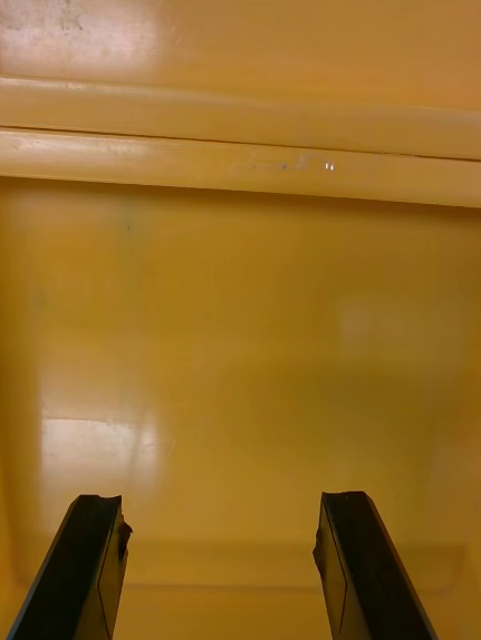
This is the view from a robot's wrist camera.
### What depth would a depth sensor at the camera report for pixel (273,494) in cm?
27.8 centimeters.

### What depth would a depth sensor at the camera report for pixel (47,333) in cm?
23.1 centimeters.

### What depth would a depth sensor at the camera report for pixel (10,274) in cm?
21.9 centimeters.

